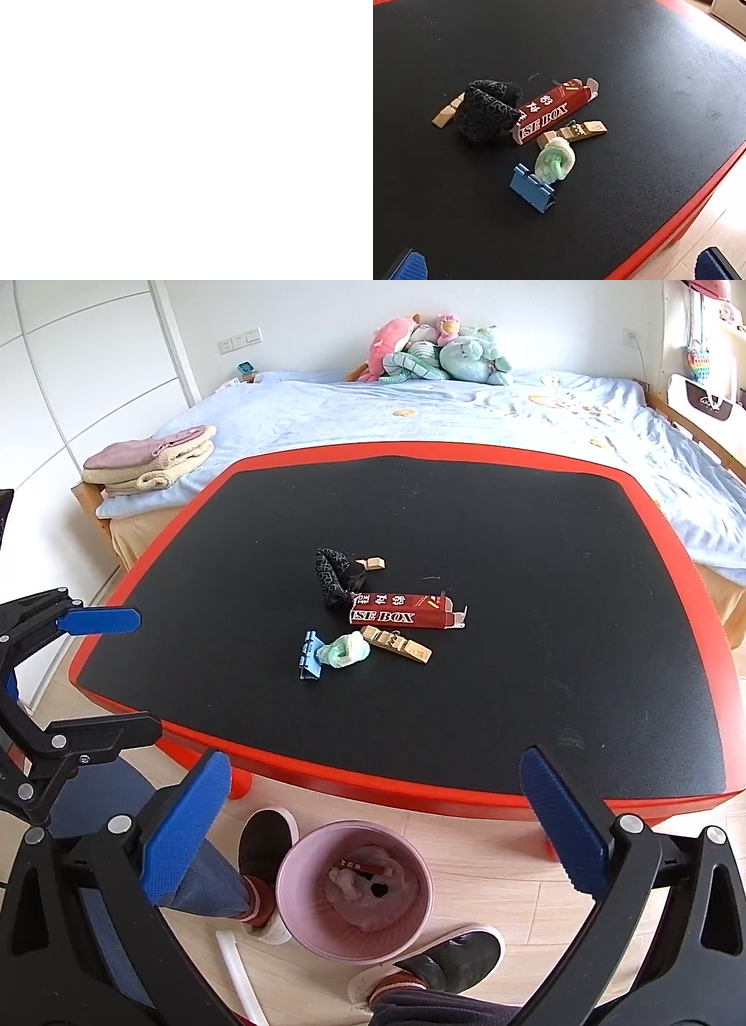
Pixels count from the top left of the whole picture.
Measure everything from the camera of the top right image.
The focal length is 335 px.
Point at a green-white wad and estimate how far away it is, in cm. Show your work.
Pixel: (555, 161)
Edges: (540, 153), (571, 170)
Size in the image = √((571 − 540)² + (170 − 153)²) = 35 px
Real size ≈ 2.5 cm
Depth = focal length × real size ÷ size in the image = 335 × 2.5 ÷ 35 = 23.9 cm
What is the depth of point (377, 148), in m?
0.245
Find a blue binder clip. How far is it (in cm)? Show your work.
Pixel: (533, 189)
Edges: (513, 174), (551, 205)
Size in the image = √((551 − 513)² + (205 − 174)²) = 49 px
Real size ≈ 3.4 cm
Depth = focal length × real size ÷ size in the image = 335 × 3.4 ÷ 49 = 23.2 cm
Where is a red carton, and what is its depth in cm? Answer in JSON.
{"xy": [552, 111], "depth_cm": 26.9}
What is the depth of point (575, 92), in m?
0.281
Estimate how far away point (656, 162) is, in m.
0.263
